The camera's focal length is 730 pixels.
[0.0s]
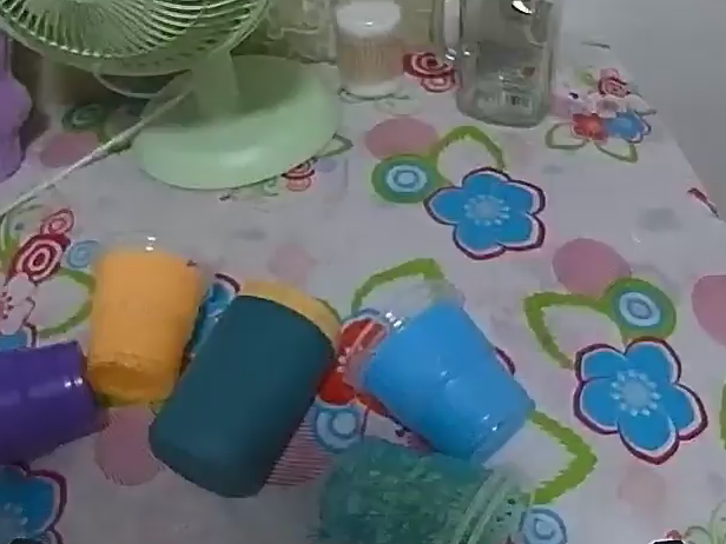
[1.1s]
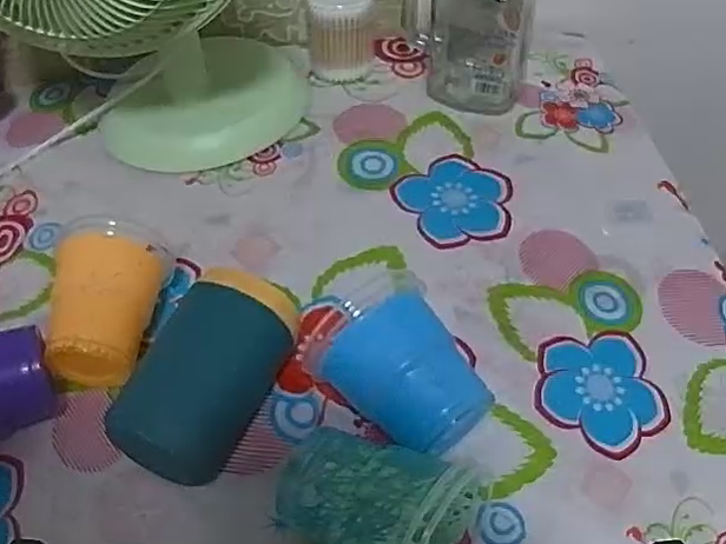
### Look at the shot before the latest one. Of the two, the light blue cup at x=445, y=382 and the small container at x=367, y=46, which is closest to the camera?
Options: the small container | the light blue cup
the light blue cup

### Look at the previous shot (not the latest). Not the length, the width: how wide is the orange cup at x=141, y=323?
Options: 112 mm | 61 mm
61 mm

